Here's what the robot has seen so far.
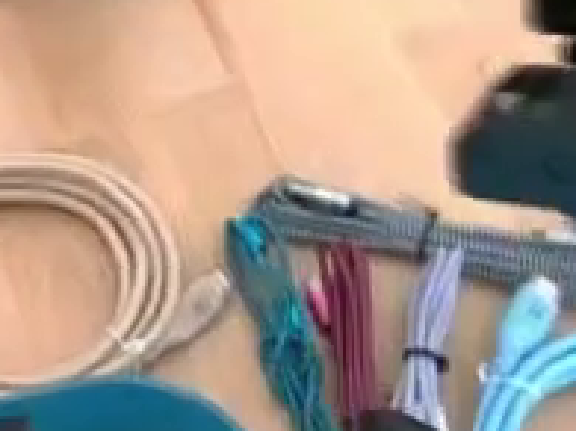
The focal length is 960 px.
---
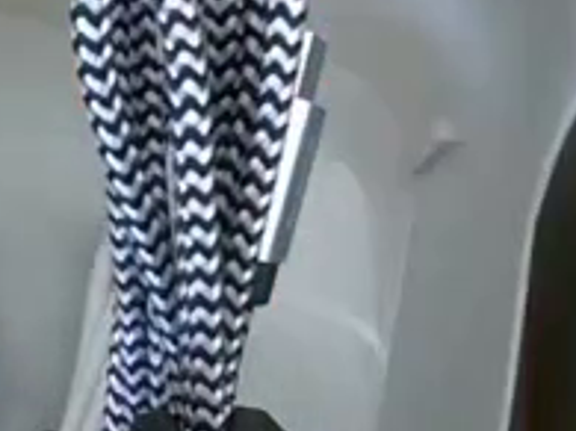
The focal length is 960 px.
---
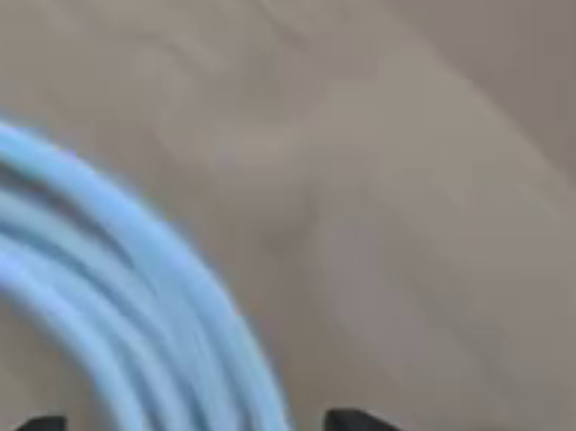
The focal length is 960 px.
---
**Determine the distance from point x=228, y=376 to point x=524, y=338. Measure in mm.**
53 mm

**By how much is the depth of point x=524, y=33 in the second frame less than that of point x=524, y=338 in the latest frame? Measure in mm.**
28 mm

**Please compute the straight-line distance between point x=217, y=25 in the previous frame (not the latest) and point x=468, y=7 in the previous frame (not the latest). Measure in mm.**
69 mm

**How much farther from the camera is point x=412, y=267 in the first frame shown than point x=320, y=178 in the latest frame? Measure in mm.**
280 mm

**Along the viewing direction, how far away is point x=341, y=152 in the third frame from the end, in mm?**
495 mm

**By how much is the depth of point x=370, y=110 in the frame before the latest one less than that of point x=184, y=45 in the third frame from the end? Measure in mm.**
330 mm

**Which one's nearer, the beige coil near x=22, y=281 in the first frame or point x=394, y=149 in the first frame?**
the beige coil near x=22, y=281 in the first frame

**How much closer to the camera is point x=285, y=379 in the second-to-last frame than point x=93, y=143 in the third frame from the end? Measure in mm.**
298 mm

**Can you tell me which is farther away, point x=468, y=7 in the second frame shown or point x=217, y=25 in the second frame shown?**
point x=468, y=7 in the second frame shown

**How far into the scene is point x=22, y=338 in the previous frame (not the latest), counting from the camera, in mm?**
176 mm

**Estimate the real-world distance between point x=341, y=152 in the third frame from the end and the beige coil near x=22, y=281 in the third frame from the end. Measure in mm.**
172 mm

